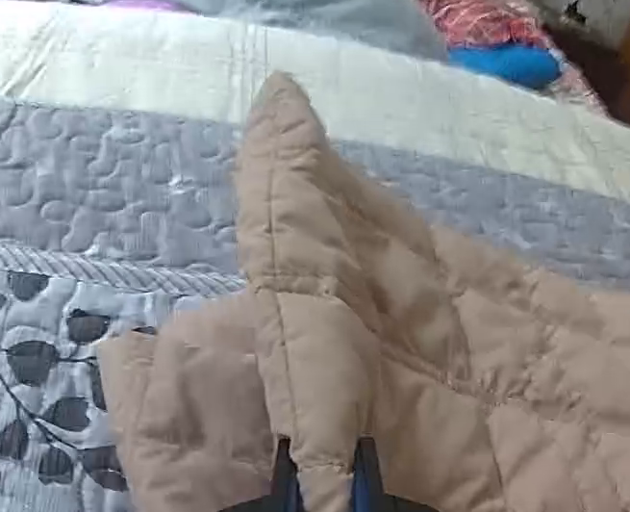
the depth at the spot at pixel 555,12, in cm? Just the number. 240.2
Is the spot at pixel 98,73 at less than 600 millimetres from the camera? Yes.
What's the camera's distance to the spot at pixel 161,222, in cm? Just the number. 30.9
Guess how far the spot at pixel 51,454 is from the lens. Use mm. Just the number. 202
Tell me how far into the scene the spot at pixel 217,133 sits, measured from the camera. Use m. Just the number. 0.381
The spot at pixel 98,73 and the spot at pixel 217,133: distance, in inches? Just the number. 4.7
